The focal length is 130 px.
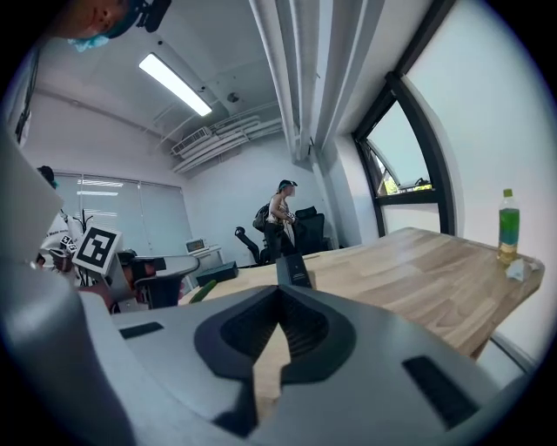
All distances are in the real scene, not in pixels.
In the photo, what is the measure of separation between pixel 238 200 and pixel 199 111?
170.3 cm

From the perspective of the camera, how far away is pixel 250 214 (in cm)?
260.6

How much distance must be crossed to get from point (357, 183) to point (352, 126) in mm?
631

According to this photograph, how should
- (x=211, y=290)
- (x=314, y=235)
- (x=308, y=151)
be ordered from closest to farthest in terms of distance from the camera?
1. (x=211, y=290)
2. (x=314, y=235)
3. (x=308, y=151)

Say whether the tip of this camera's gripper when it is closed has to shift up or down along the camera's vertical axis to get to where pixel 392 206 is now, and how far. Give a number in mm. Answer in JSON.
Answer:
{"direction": "up", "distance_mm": 197}

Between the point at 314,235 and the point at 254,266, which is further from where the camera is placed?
the point at 254,266

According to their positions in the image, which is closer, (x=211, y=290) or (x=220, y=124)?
(x=211, y=290)

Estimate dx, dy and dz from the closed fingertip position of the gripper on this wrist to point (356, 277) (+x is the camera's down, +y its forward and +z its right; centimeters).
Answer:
(14.2, 29.1, 27.7)

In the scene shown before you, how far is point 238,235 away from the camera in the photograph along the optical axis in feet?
6.995

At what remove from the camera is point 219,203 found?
2.679 m

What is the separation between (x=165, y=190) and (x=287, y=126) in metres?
2.646

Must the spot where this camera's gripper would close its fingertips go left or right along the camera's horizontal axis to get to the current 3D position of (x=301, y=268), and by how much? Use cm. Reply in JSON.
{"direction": "right", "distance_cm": 9.5}

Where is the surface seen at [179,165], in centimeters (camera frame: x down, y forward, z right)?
(-120.1, 230.9, -210.9)

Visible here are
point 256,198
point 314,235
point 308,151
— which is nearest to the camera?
point 314,235

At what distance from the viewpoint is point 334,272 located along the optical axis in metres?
0.483

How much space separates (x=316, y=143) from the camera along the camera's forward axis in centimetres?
183.6

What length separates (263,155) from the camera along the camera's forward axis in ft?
8.196

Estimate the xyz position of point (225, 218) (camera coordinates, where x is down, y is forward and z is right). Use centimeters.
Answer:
(-6.2, 267.9, -111.1)

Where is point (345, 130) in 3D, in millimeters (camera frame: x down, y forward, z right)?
(-1002, 1189, 745)

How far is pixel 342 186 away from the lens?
5.218 ft

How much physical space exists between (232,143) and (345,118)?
2.038m

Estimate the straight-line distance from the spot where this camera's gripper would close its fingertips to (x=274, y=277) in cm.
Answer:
53.5

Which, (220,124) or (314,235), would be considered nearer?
(314,235)

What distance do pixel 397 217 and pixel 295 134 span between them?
196.0cm

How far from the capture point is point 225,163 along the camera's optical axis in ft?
8.618

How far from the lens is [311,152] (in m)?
1.933

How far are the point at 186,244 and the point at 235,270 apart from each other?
1875mm
